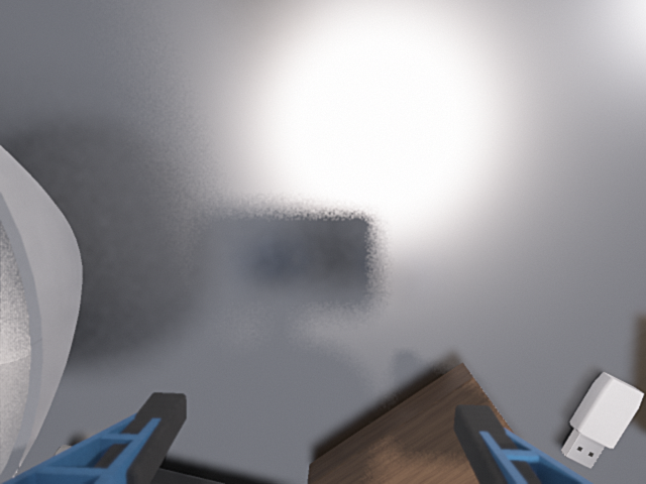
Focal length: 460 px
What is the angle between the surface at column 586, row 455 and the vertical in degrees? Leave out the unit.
90
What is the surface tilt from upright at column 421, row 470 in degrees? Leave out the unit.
90
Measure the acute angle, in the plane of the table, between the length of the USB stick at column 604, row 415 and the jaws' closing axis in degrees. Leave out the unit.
66
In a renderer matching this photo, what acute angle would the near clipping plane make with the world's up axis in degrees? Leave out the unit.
83
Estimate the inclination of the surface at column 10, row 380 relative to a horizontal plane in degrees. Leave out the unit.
63
